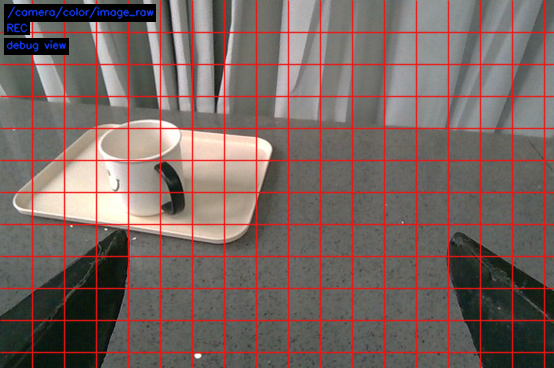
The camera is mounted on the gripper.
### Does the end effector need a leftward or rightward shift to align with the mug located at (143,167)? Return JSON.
{"result": "left"}

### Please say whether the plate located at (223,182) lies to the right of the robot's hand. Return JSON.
{"result": false}

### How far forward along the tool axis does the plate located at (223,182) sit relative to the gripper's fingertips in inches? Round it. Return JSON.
{"result_in": 14}

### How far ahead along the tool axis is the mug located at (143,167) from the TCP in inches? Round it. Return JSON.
{"result_in": 11}

